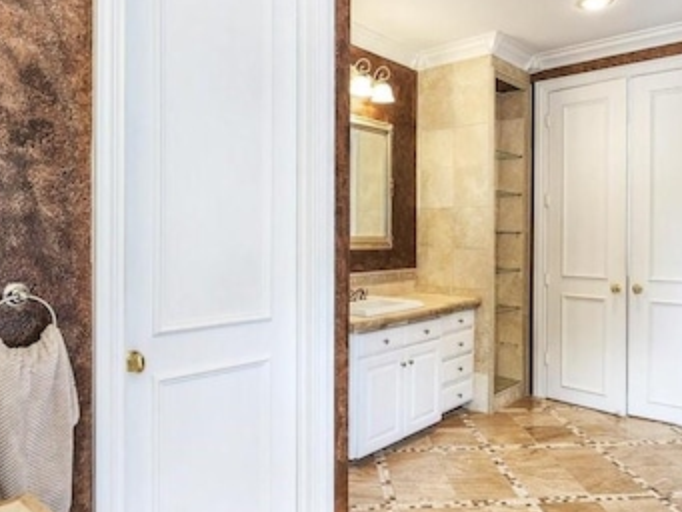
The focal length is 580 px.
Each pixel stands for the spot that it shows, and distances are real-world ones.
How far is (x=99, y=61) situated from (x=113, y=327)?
26.4 inches

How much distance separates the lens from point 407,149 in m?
4.15

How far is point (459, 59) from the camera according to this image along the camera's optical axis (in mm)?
3962

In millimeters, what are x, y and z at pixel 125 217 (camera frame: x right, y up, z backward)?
(-577, 102, -1611)

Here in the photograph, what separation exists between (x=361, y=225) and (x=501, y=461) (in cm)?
167

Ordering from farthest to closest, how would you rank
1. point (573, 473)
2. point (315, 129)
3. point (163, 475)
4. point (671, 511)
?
1. point (573, 473)
2. point (671, 511)
3. point (315, 129)
4. point (163, 475)

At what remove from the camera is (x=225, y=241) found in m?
1.90

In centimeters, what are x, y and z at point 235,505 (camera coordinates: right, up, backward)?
(-35, -84, -195)

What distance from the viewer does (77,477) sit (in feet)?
4.84

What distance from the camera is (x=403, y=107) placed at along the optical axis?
13.5ft

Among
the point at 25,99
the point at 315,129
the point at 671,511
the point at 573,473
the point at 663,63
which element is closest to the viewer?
the point at 25,99

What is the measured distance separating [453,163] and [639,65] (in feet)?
4.50

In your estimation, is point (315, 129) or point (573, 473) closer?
point (315, 129)

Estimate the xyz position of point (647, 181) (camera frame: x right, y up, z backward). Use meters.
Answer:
(2.03, 0.49, -3.68)

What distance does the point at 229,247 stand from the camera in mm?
1912

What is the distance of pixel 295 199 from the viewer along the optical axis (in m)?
2.07

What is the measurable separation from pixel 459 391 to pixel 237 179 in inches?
96.8

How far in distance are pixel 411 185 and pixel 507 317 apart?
4.19 feet

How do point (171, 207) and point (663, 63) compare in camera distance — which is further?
point (663, 63)

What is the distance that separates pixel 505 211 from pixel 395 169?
3.16ft

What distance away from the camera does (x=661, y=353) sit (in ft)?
11.9

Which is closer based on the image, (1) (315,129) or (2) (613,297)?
(1) (315,129)

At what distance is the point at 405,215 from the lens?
414 centimetres
